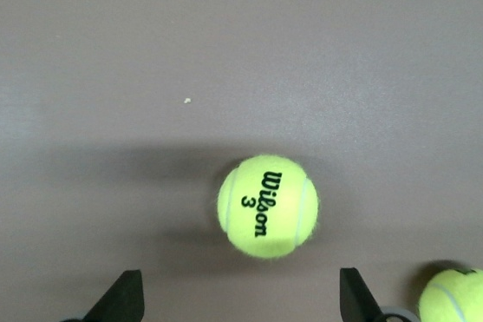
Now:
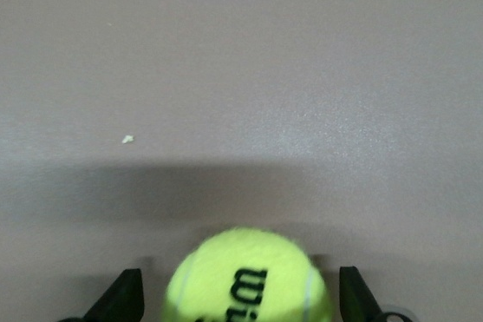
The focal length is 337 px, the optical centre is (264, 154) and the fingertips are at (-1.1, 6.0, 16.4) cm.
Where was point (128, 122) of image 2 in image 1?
[187, 89]
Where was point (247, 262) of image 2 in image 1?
[270, 169]
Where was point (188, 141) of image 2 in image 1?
[227, 102]
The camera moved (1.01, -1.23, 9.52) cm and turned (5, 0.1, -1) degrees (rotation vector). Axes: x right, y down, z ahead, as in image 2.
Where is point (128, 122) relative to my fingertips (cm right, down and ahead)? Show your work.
In image 1: (187, 89)
Lens distortion: small
Without the rotation = (187, 89) rotated by (-5, -0.1, 1) degrees = (188, 118)
Parallax in x = 188 - 128 = 60 px
Pixels from centre = 188 - 264 = -76 px
Depth = (focal length · move right - pixels from centre · move ahead) / parallax = (337 · 1.01 - (-76) · 9.52) / 60 = (340.37 - (-723.52)) / 60 = 1063.89 / 60 = 17.7 cm
Right of the camera = (x - centre x) · depth / focal length = (128 - 264) · 17.7 / 337 = -7.1 cm
Down from the camera = (y - centre y) · depth / focal length = (122 - 154) · 17.7 / 337 = -1.7 cm
Offset = (right, down, depth) - fingertips = (-7.1, -1.7, 17.7) - (-1.1, 6.0, 16.4) = (-6.0, -7.7, 1.3) cm
Between the fingers? no
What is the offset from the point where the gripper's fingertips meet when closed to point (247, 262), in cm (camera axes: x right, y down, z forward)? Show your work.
In image 1: (270, 169)
Lens distortion: small
Without the rotation = (270, 169) rotated by (-5, -0.1, 1) degrees = (269, 199)
Parallax in y = 199 - 262 = -63 px
Pixels from centre = 199 - 154 = 45 px
Depth = (focal length · move down - pixels from centre · move ahead) / parallax = (337 · (-1.23) - 45 · 9.52) / (-63) = (-414.51 - 428.4) / (-63) = -842.91 / (-63) = 13.4 cm
Right of the camera = (x - centre x) · depth / focal length = (247 - 264) · 13.4 / 337 = -0.7 cm
Down from the camera = (y - centre y) · depth / focal length = (262 - 154) · 13.4 / 337 = 4.3 cm
Offset = (right, down, depth) - fingertips = (-0.7, 4.3, 13.4) - (-1.1, 6.0, 16.4) = (0.4, -1.7, -3.0) cm
Between the fingers? no
